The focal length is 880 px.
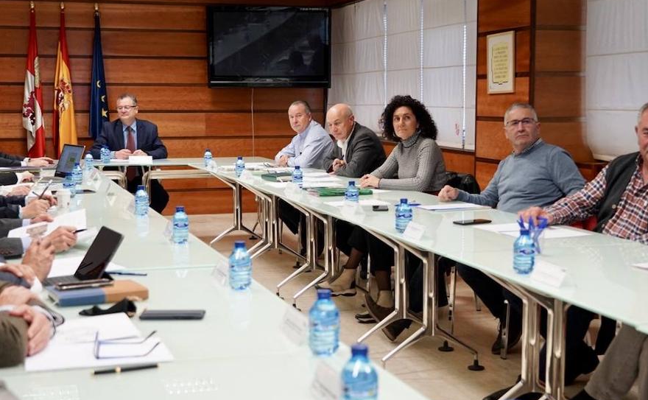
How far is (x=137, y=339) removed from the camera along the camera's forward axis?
2.25 meters

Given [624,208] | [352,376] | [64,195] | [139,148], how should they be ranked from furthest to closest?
[139,148]
[64,195]
[624,208]
[352,376]

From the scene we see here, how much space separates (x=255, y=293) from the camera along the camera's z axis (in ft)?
9.23

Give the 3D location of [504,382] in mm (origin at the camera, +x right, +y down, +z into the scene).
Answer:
(851, 860, 4096)

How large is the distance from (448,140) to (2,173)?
3.76 meters

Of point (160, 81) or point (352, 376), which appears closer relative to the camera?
point (352, 376)

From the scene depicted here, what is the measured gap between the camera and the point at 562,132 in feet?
20.6

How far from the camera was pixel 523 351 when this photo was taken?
3424mm

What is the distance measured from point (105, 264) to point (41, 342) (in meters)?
0.79

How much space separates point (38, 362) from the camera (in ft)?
6.85

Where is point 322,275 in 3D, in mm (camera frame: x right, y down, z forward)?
(-7, 505, 5894)

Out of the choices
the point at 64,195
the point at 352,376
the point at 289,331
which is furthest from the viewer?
the point at 64,195

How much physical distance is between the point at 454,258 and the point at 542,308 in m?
0.76

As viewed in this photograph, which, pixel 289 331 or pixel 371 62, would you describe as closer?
pixel 289 331

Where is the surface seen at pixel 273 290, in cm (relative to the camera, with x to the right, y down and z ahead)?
(-35, 63, 608)

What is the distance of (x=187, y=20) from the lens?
10.1 m

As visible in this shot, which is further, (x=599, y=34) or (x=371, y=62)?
(x=371, y=62)

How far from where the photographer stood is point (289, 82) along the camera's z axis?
10164 mm

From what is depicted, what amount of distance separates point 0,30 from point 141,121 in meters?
2.02

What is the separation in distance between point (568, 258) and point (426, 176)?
2.65 metres

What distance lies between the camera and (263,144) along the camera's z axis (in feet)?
34.7

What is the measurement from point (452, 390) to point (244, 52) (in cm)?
667

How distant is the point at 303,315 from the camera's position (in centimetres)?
227
